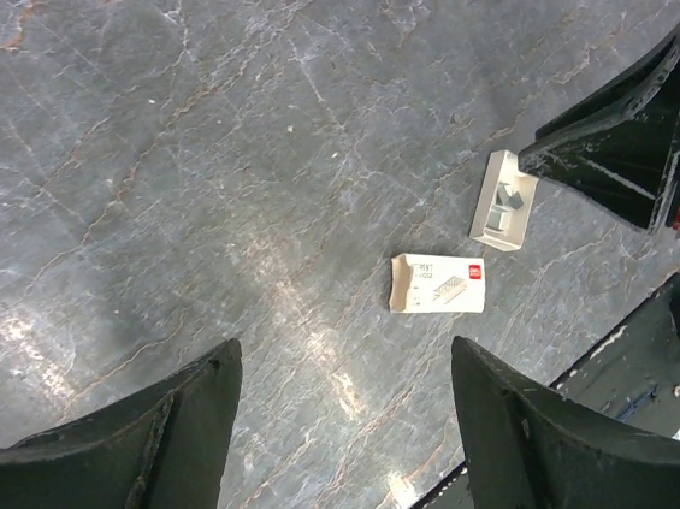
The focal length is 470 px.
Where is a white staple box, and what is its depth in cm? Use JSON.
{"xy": [437, 284], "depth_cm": 25.3}
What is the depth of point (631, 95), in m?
0.20
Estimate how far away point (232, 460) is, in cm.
22.8
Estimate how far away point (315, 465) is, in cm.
24.7
